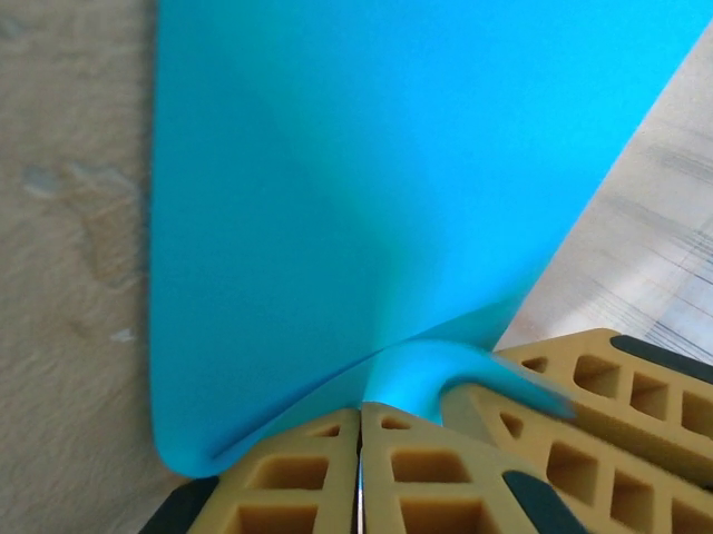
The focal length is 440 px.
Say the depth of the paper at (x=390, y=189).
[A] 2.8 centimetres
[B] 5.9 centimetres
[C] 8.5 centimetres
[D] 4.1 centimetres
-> B
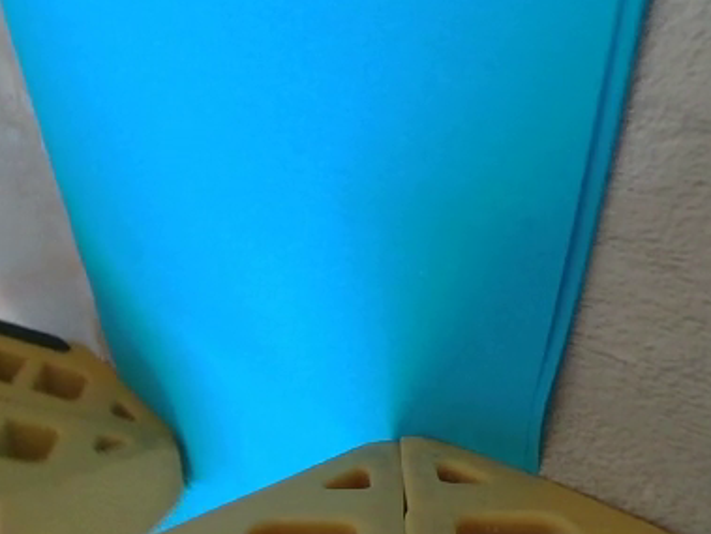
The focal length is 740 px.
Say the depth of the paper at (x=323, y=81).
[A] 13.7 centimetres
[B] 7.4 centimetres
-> B
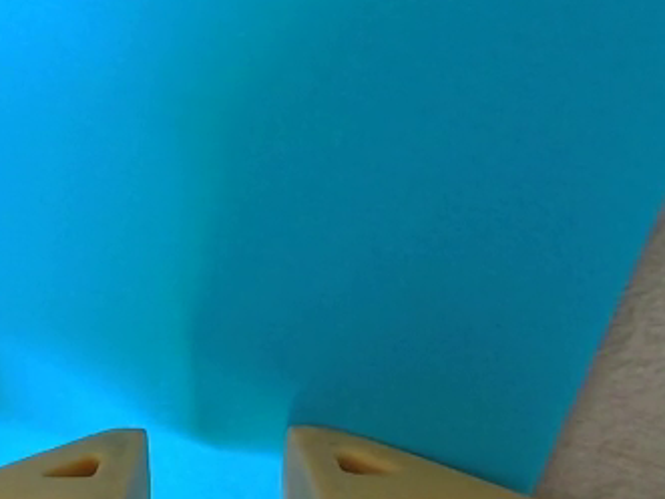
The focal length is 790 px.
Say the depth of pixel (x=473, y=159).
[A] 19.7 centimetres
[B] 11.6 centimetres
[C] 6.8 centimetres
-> C
